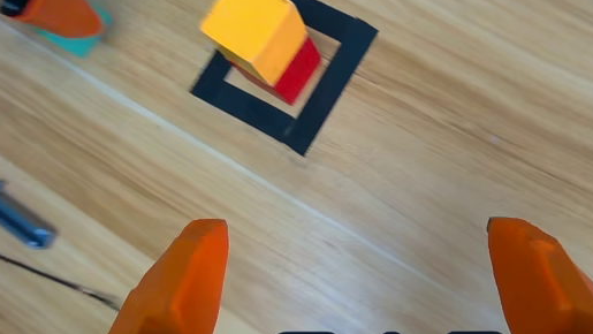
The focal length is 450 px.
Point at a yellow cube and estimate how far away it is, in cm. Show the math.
Pixel: (257, 29)
Edge pixels: (215, 1), (295, 54)
Apparent size = √((295 − 215)² + (54 − 1)²) = 96 px
True size ≈ 5.2 cm
Distance from the camera = focal length × true size ÷ apparent size = 450 × 5.2 ÷ 96 = 24.4 cm
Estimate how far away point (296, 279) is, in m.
0.310
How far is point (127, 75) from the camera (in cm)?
34.3
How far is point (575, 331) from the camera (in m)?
0.101
